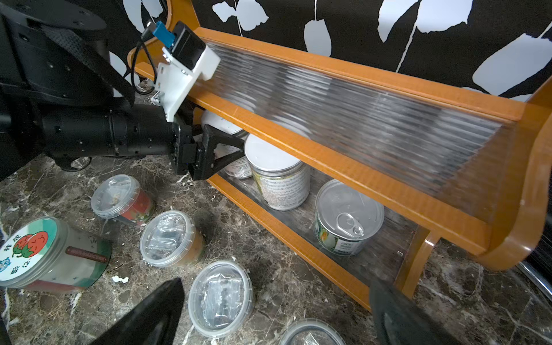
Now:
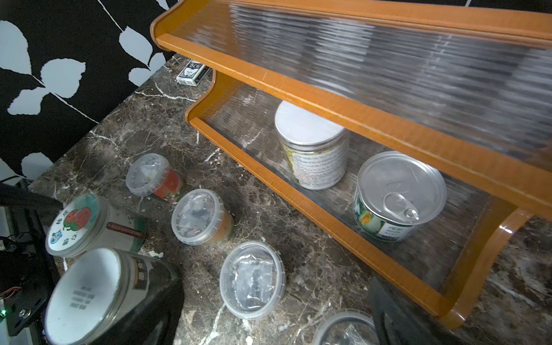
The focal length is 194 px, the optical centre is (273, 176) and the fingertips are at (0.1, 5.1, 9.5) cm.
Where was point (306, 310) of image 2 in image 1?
[273, 326]
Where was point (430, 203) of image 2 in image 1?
[372, 221]
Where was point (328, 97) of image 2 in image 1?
[288, 134]
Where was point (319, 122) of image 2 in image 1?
[283, 152]
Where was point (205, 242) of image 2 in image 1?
[174, 264]
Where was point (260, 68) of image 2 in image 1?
[232, 104]
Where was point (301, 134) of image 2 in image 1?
[267, 161]
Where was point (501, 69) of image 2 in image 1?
[426, 117]
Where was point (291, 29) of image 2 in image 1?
[261, 72]
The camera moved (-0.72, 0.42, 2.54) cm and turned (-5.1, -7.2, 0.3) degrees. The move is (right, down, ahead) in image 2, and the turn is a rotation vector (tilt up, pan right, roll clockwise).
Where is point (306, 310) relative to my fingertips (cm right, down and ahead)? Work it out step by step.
Same point in image 1: (273, 326)
Lens distortion: small
Without the rotation = (273, 326) rotated by (5.1, 7.2, -0.3) degrees = (297, 301)
Shift in x = 297 - 306 = -9 px, too small to triangulate
Estimated depth ≈ 22.7 cm
Right of the camera ≈ 3.9 cm
Down from the camera ≈ 14.6 cm
Offset = (right, down, depth) - fingertips = (3.9, 14.6, 22.7) - (0.1, 5.1, 9.5) = (3.8, 9.5, 13.2) cm
Between the fingers? no
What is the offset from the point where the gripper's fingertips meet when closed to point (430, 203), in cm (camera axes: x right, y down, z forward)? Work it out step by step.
Same point in image 1: (372, 221)
Lens distortion: small
Without the rotation = (372, 221) rotated by (5.1, 7.2, -0.3) degrees = (403, 205)
Shift in x = 403 - 430 = -27 px
Pixels from centre = 403 - 273 = 130 px
Depth = (focal length · move right - pixels from centre · move ahead) / shift = (194 · (-0.72) - 130 · 2.54) / (-27) = (-139.68 - 330.2) / (-27) = -469.88 / (-27) = 17.4 cm
Right of the camera ≈ 14.2 cm
Down from the camera ≈ 2.2 cm
Offset = (right, down, depth) - fingertips = (14.2, 2.2, 17.4) - (0.1, 5.1, 9.5) = (14.1, -2.9, 7.9) cm
Between the fingers? no
